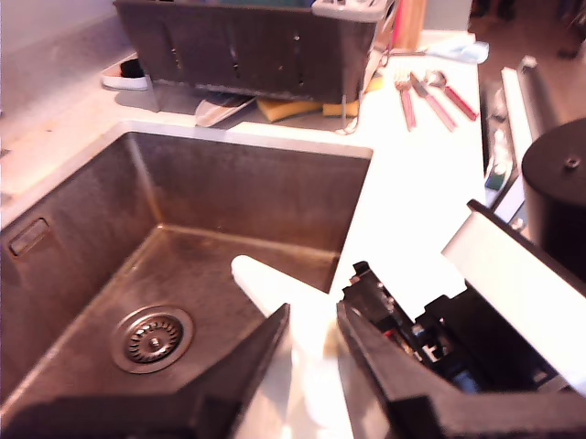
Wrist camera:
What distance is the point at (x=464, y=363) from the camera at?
Somewhere near 19.7 cm.
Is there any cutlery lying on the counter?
Yes, a few pieces of cutlery with reddish handles are lying there.
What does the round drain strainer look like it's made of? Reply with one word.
Metal
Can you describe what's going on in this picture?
A robot's gripper reaches over a pale counter beside a dark, empty basin with a round drain. Some cutlery lies on the counter, and a dark rack stands along the back. Parts of a black and white machine are visible on the right.
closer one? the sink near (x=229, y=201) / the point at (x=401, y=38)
The nearer one is the sink near (x=229, y=201).
